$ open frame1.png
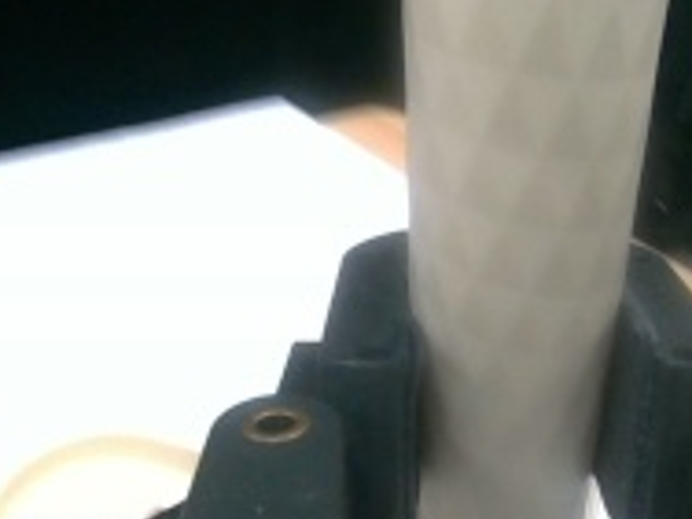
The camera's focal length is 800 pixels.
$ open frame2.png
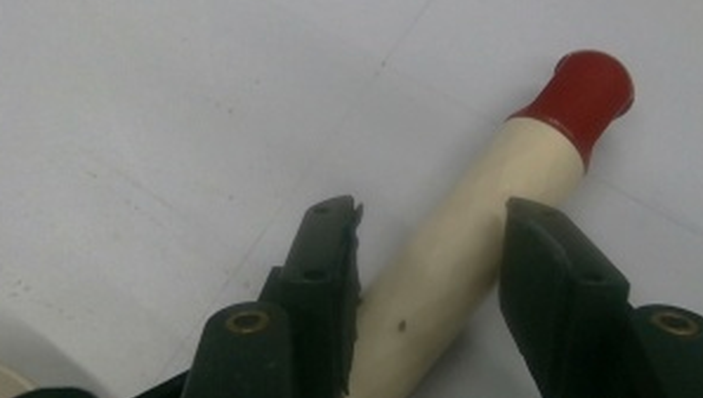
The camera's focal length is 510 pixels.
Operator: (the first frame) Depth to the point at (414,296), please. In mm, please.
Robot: Its depth is about 87mm.
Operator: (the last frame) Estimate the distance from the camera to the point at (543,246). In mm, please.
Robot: That's 81mm.
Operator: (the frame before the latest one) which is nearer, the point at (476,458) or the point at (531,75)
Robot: Should be the point at (531,75).
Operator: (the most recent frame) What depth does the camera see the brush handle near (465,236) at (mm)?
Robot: I'd estimate 97mm.
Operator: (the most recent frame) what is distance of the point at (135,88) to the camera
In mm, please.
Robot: Roughly 149mm.
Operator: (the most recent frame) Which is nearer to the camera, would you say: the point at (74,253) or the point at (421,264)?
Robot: The point at (421,264) is closer to the camera.
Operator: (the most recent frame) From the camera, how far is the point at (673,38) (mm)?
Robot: Its depth is about 156mm.
